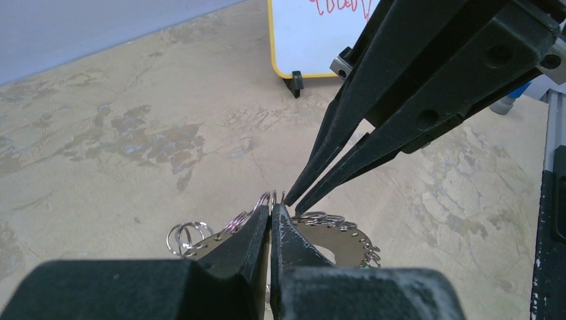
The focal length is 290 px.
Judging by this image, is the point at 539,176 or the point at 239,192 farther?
the point at 539,176

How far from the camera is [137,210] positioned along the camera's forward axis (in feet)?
1.001

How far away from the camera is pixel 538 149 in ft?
1.471

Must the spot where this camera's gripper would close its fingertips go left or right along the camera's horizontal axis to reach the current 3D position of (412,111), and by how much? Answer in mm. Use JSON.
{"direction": "right", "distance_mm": 61}

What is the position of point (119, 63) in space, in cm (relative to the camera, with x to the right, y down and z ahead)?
(-28.6, -17.0, 48.4)

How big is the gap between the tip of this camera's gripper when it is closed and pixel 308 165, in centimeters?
3.0

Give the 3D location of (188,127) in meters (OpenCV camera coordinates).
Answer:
(-0.137, -0.049, 0.397)

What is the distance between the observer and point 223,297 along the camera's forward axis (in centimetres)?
4.6

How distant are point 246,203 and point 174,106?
20.2cm

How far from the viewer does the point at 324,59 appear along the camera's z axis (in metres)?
0.467

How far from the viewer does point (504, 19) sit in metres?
0.094

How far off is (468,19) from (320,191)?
93 mm

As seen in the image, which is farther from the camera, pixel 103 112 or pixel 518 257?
pixel 103 112

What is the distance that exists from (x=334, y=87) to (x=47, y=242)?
17.45 inches

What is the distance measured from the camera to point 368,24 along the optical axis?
142mm

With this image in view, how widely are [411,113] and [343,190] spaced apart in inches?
9.38

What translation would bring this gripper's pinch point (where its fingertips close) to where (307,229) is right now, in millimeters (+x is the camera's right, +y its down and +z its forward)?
(19, 11, 8)

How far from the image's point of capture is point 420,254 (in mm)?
307

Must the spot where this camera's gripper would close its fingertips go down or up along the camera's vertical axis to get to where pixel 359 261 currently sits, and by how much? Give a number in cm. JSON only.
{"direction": "down", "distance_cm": 3.4}

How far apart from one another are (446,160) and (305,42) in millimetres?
277

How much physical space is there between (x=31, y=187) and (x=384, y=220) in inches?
15.51

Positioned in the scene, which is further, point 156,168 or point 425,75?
point 156,168

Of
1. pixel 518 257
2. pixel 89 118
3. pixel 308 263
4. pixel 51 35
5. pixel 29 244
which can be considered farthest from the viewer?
pixel 51 35

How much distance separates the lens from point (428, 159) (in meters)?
0.407

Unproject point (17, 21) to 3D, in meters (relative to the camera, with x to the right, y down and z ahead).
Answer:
(-0.403, -0.212, 0.427)

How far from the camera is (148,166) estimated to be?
0.346 metres

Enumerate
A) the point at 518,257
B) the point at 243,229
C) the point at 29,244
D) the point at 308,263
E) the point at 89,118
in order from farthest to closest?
the point at 89,118 > the point at 518,257 > the point at 29,244 > the point at 243,229 > the point at 308,263
